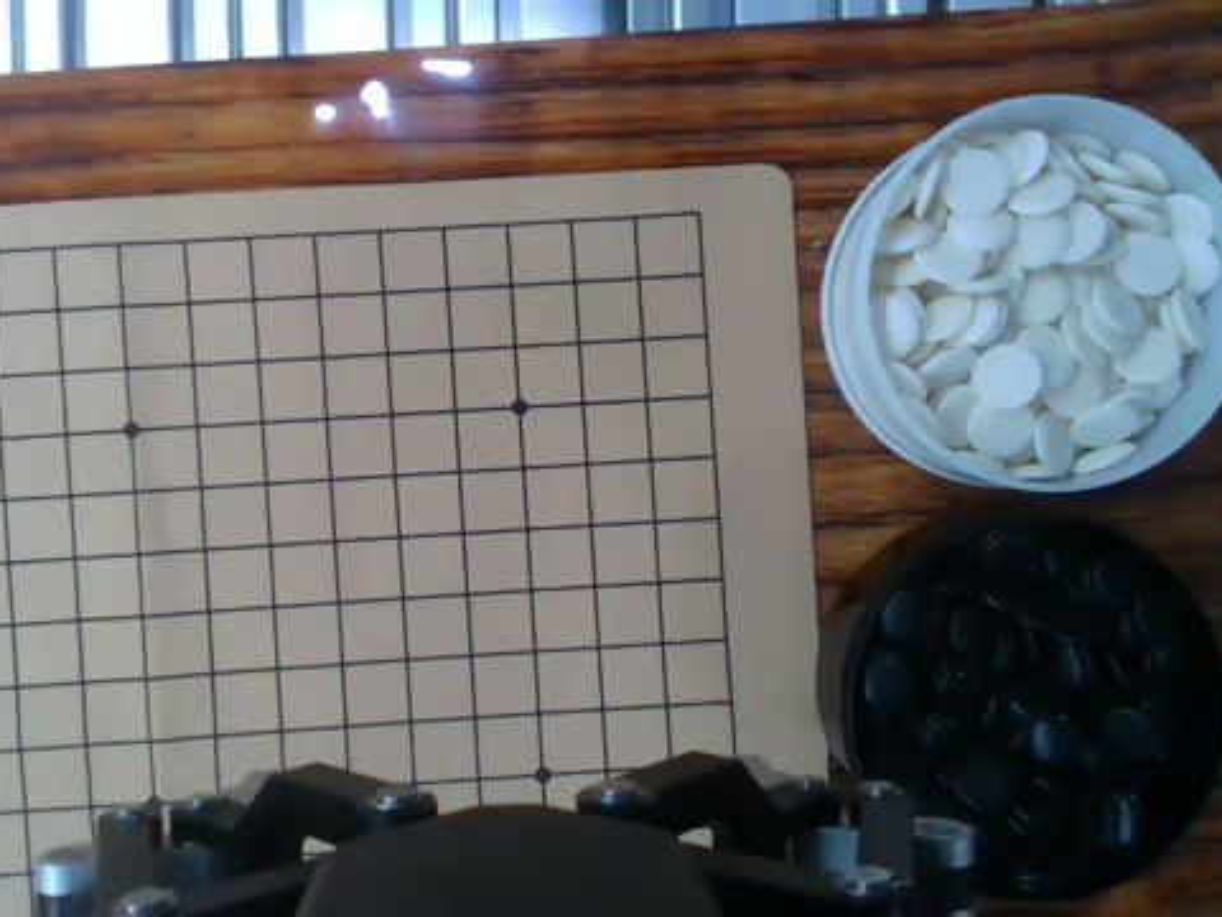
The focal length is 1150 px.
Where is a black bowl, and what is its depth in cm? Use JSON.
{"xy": [1024, 671], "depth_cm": 38.6}
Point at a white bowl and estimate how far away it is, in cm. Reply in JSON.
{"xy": [1055, 113], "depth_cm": 37.9}
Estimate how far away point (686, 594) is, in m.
0.419
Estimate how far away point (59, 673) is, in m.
0.415
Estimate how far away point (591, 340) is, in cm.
41.9
